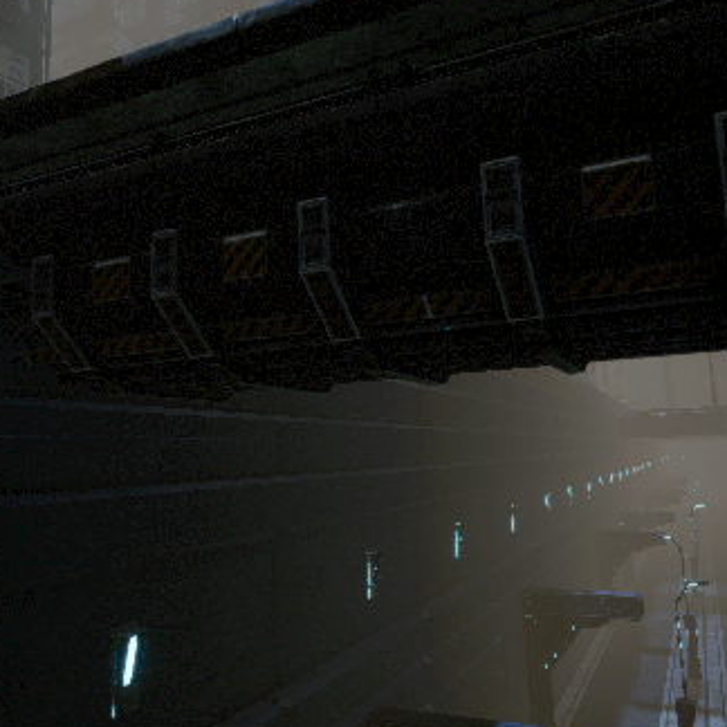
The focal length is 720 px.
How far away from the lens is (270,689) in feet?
34.1

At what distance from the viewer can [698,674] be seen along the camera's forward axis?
29.7 m

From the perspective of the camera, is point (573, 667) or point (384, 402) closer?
point (384, 402)

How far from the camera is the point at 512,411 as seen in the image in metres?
24.9

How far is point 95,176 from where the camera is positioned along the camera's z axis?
5813 mm

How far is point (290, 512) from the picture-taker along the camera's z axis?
10909mm

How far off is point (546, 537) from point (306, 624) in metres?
19.8

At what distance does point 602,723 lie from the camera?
83.2ft

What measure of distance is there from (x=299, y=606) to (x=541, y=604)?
14140 millimetres

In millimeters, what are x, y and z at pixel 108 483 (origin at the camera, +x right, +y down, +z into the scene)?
(-2815, 1315, 7863)

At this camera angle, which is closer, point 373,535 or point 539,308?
point 539,308

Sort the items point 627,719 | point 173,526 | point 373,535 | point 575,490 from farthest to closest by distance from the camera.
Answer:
point 575,490 > point 627,719 > point 373,535 > point 173,526

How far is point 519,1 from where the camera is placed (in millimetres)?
4403

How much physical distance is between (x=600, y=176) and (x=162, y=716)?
7.55 m

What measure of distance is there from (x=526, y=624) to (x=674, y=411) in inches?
1429

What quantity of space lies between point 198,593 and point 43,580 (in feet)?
8.75

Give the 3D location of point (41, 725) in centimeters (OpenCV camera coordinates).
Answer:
(-307, 344, 683)

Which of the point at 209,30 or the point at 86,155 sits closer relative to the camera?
the point at 209,30

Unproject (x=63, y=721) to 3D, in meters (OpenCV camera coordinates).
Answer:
(-2.96, 3.51, 7.07)

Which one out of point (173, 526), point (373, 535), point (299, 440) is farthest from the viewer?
point (373, 535)

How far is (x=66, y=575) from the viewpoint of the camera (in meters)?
7.01

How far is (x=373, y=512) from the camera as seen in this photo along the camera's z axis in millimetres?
13761

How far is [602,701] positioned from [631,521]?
80.5 ft
